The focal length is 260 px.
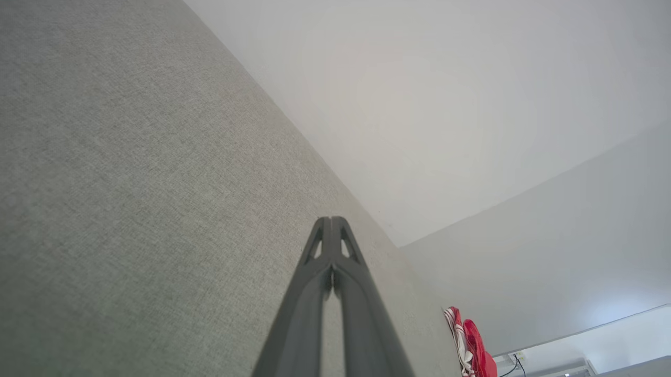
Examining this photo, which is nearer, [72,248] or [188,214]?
[72,248]

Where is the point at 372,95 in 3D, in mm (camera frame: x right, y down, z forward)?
(85, -185, 554)

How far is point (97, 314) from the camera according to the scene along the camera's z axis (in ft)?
0.409

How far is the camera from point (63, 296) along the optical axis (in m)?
0.118

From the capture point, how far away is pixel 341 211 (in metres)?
0.385

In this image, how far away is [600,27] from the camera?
1.364ft

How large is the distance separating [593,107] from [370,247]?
55.6 cm

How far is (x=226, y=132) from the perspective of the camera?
274 mm

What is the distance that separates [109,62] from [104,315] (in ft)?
0.651

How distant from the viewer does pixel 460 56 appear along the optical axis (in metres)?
0.489

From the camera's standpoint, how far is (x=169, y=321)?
147 mm

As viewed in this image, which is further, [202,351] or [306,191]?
[306,191]

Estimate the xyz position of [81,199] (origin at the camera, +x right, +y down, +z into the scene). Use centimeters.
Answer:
(-14.4, 1.0, 14.1)

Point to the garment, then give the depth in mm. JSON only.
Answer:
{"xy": [472, 343], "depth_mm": 531}

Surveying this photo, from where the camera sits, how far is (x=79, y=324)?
0.118m

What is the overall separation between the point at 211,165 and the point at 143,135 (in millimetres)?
56

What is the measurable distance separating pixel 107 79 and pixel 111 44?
5.1 centimetres

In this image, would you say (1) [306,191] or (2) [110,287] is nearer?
(2) [110,287]
